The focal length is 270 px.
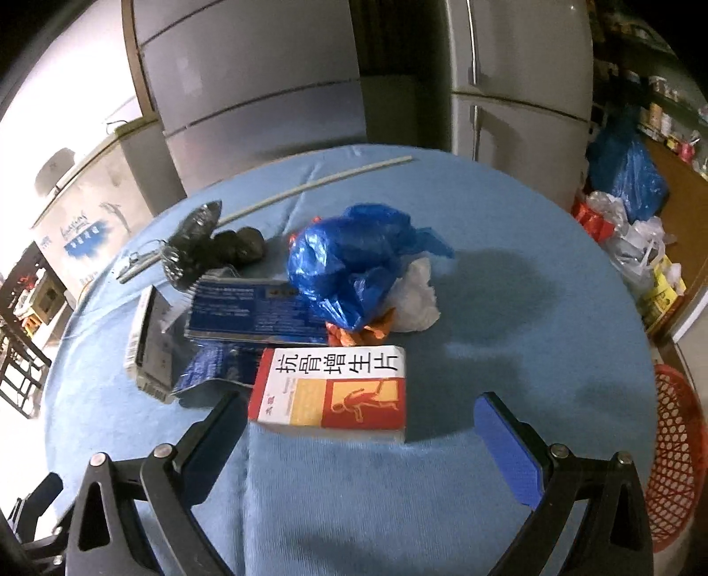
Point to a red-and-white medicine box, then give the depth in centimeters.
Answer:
(329,394), 13.4 centimeters

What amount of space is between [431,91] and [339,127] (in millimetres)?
458

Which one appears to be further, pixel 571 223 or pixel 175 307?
pixel 571 223

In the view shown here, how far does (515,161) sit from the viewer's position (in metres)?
0.629

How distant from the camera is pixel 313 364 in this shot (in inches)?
5.77

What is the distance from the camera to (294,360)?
150 millimetres

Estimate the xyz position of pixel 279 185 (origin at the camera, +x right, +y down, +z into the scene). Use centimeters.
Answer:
(-14.0, -22.6, 44.2)

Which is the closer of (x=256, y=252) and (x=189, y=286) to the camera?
(x=189, y=286)

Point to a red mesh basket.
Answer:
[676,466]

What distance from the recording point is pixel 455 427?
0.156 m

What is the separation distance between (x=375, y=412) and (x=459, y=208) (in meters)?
0.297

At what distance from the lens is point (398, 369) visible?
138 mm

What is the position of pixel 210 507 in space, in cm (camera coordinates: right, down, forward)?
(-10.2, 13.6, 13.2)

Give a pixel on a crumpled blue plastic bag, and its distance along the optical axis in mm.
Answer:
(354, 261), 150 mm

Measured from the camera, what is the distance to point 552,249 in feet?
0.829

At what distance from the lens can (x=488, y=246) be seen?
0.874 feet

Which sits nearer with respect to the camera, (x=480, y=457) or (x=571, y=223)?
(x=480, y=457)

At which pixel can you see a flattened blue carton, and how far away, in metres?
(252,316), 0.168 metres

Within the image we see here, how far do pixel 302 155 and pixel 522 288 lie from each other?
21.77 inches

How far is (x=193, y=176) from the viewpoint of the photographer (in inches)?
25.00

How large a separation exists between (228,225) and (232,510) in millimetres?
372
